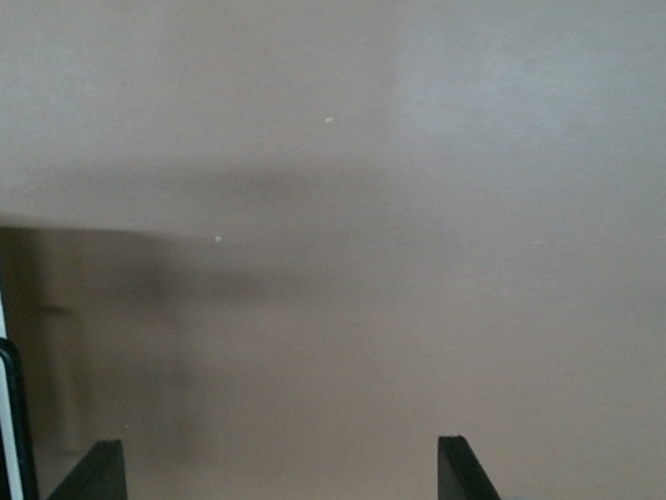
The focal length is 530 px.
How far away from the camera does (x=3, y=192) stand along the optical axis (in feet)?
1.743

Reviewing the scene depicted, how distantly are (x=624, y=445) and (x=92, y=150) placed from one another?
23.33 inches

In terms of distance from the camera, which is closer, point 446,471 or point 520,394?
point 446,471

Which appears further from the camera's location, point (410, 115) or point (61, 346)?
point (61, 346)

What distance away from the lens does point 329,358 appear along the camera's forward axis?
53.4 centimetres

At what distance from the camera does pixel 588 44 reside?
1.481 ft

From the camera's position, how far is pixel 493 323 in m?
0.509

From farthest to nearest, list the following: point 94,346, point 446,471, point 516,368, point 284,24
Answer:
point 94,346
point 516,368
point 284,24
point 446,471

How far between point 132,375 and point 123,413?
0.161 feet

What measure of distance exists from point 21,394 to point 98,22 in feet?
1.104

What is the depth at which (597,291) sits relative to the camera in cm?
49.3

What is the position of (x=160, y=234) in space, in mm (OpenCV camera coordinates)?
(-172, -15, 525)

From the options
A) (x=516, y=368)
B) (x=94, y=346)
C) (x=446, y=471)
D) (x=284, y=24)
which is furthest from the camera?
(x=94, y=346)

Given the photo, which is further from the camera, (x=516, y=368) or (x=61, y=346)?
(x=61, y=346)

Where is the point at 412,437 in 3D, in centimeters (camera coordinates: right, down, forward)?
(8.0, 19.1, 54.2)

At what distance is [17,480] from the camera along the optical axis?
17.07 inches

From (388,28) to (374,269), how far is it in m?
0.216

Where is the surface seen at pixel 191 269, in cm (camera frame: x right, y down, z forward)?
(-14.1, 1.9, 52.9)

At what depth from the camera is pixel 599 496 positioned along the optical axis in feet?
1.753

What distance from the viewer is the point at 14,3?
492 millimetres

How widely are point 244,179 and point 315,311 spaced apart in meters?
0.146

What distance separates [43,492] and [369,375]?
414 mm

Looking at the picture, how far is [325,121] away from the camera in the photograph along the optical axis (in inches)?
19.16
